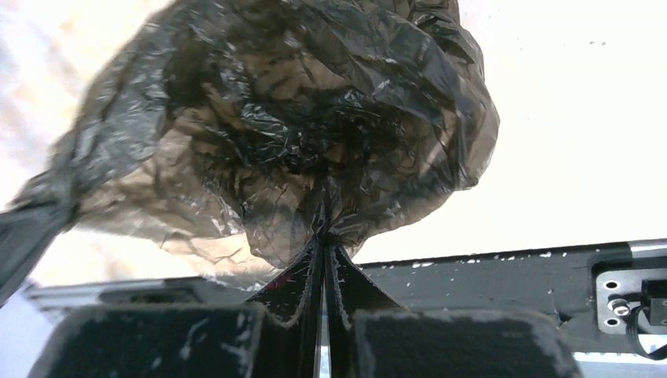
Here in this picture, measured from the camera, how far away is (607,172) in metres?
0.211

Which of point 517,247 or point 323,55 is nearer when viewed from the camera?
point 323,55

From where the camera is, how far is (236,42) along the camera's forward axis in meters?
0.179

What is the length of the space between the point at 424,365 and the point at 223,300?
0.427 meters

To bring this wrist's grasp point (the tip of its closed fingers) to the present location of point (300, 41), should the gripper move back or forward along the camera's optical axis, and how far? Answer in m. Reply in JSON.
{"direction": "forward", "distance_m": 0.020}

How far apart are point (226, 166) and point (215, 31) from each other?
0.072 metres

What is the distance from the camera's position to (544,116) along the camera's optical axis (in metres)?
0.204

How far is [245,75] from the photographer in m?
0.184

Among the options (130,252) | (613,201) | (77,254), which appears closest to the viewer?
(613,201)

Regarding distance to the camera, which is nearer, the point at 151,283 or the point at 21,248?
the point at 21,248

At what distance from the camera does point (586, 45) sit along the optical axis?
0.588 ft

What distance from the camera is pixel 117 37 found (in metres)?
0.258

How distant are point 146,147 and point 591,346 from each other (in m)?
0.375

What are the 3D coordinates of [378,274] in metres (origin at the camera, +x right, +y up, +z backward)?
(0.042, -0.077, -0.318)

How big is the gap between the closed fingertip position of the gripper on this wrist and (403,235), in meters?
0.151

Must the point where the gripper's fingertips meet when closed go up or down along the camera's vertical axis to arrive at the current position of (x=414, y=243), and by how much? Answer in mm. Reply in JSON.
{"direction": "down", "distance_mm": 24}

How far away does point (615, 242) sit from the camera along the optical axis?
0.774 feet

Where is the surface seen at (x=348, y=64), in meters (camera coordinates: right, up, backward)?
(0.007, 0.059, -0.160)

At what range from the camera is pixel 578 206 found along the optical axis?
0.229 m

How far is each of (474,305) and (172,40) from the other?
0.304 m

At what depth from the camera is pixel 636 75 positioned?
181mm

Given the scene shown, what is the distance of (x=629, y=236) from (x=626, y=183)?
4.5 centimetres

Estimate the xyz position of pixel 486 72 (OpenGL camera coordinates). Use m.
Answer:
(0.091, 0.071, -0.200)

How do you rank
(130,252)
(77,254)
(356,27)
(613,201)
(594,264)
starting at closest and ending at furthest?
(356,27) < (613,201) < (594,264) < (130,252) < (77,254)

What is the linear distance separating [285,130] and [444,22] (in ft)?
0.330

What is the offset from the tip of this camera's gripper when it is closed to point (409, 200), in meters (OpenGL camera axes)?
(0.037, 0.017, 0.002)

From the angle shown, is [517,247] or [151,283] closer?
[517,247]
